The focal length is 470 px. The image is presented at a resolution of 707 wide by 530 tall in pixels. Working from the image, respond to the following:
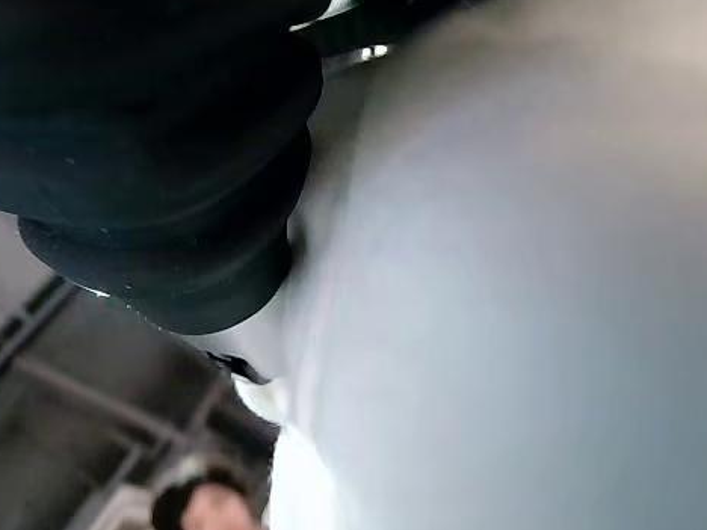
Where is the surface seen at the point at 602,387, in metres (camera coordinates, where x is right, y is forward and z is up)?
(0.033, 0.062, -0.016)

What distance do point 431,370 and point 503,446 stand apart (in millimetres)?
15

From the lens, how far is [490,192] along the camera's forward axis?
72mm

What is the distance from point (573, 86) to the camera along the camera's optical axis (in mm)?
73

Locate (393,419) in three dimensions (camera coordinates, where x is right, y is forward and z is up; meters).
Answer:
(0.007, 0.075, -0.025)

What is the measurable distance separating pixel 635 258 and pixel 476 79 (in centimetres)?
3.7

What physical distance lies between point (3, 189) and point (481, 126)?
0.070m

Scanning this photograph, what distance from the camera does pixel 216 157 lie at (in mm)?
65

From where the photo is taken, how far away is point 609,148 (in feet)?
0.223

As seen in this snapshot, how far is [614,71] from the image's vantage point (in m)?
0.073

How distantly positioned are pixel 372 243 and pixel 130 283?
0.040 m

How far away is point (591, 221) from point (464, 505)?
4.4 cm

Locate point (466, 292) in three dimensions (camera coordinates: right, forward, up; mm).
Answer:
(17, 72, -4)

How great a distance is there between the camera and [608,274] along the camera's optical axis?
0.211 feet

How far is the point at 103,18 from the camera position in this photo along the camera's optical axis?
52 millimetres

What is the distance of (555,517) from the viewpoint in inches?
2.41

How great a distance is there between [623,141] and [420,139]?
2.9cm

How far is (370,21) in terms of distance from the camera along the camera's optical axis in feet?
0.298
